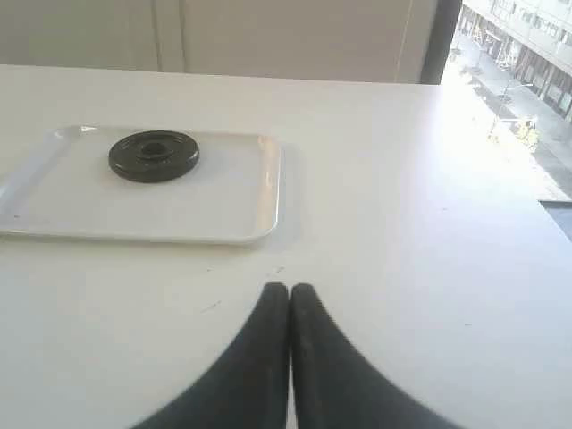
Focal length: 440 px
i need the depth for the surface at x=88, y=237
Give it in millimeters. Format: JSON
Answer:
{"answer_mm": 364}
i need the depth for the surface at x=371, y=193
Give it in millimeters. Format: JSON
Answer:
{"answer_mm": 445}
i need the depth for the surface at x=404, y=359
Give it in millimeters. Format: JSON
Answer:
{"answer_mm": 284}
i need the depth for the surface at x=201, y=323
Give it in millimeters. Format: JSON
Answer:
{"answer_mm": 300}
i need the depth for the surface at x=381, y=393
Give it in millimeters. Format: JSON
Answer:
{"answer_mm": 70}
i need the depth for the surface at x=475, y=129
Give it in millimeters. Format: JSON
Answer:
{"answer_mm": 590}
